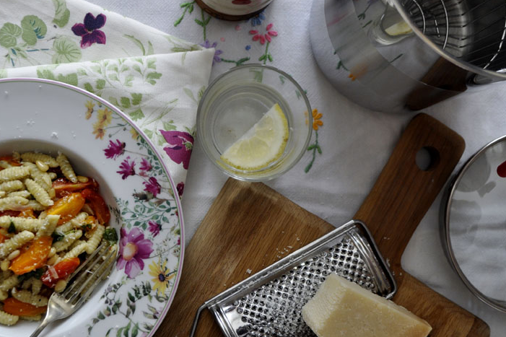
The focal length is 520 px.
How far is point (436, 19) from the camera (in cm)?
40.6
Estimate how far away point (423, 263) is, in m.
0.441
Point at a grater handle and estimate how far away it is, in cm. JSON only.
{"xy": [194, 326], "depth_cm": 39.8}
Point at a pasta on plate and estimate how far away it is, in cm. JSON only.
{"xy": [24, 233], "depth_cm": 36.6}
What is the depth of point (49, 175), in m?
0.383
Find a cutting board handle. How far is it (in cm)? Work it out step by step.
Position in the image: (419, 189)
Edge pixels: (378, 247), (440, 123)
Span in pixels = sqrt((440 - 378)**2 + (247 - 123)**2) = 139 px
Real span ~ 11.4 cm
Distance from the camera = focal length * real span / span in pixels = 520 * 11.4 / 139 = 42.6 cm
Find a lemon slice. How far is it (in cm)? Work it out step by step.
Position in the image: (260, 142)
Edge pixels: (233, 167), (286, 118)
Span in pixels = sqrt((286 - 233)**2 + (167 - 118)**2) = 72 px
Real span ~ 5.5 cm
Distance from the camera = focal length * real span / span in pixels = 520 * 5.5 / 72 = 39.7 cm
